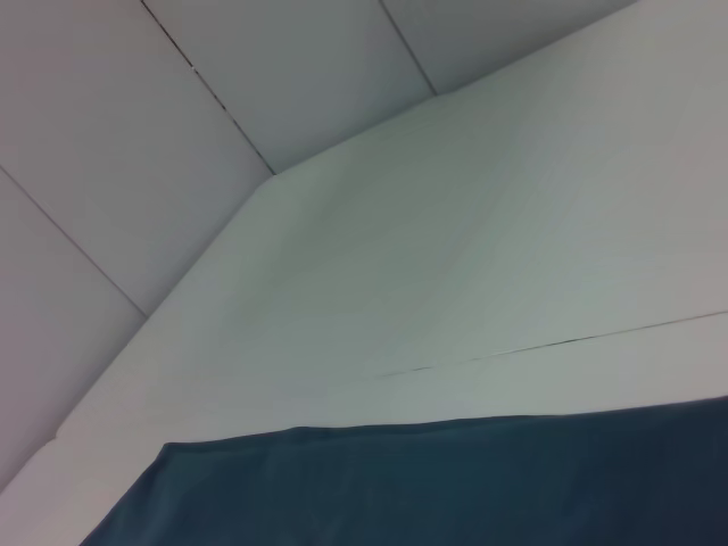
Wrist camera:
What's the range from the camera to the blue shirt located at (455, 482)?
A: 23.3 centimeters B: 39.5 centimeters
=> B
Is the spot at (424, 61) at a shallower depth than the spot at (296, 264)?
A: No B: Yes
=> A
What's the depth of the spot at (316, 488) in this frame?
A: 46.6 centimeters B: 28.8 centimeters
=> A
